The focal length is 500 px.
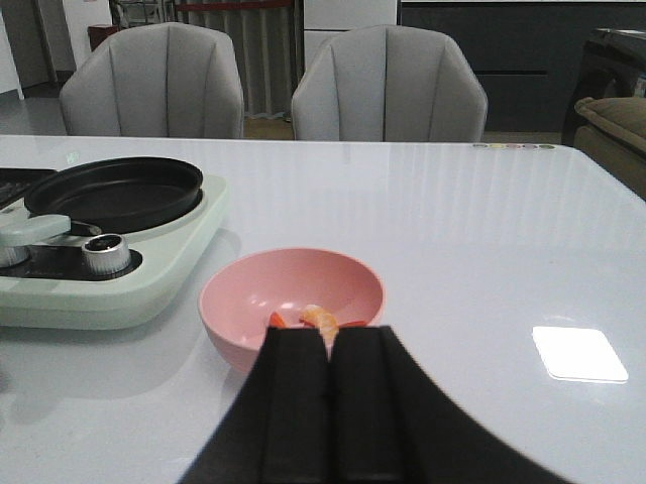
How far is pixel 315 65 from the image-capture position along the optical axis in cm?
122.2

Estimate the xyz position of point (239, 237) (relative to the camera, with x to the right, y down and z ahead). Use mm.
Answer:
(-90, 8, 557)

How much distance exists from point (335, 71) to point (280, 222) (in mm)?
758

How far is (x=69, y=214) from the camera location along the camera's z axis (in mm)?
477

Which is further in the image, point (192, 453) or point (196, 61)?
point (196, 61)

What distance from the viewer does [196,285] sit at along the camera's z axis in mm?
463

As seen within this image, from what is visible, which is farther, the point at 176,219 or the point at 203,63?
the point at 203,63

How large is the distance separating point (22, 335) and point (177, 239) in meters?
0.140

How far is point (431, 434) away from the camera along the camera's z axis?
73mm

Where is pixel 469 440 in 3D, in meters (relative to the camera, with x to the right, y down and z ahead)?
(0.021, 0.030, 0.072)

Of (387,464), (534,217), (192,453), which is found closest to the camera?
(387,464)

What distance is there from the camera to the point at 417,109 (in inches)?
48.80

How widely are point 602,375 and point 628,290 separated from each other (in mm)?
134

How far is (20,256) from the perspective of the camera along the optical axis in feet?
1.252

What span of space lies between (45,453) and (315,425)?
295 millimetres

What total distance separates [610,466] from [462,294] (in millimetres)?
181

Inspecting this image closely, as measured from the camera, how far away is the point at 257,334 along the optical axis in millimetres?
377

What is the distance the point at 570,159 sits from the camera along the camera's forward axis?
77.9cm

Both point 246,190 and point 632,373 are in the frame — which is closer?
point 632,373

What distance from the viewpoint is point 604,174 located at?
2.350 feet

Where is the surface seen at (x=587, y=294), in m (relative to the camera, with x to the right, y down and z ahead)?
(0.239, 0.057, 0.448)

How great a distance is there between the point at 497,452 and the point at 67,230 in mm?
380

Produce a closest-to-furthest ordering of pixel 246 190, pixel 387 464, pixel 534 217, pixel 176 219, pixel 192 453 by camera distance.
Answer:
1. pixel 387 464
2. pixel 192 453
3. pixel 176 219
4. pixel 534 217
5. pixel 246 190
